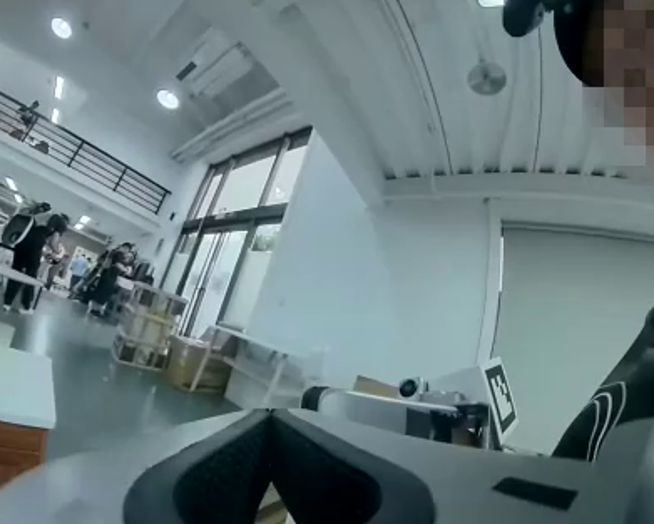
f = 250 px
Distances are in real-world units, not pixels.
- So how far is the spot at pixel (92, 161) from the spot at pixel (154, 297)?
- 492 centimetres
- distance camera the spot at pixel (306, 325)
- 246 centimetres
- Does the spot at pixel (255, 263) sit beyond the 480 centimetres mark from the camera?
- No
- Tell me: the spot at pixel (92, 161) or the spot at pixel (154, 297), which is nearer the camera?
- The spot at pixel (154, 297)
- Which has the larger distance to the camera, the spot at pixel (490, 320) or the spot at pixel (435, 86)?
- The spot at pixel (490, 320)
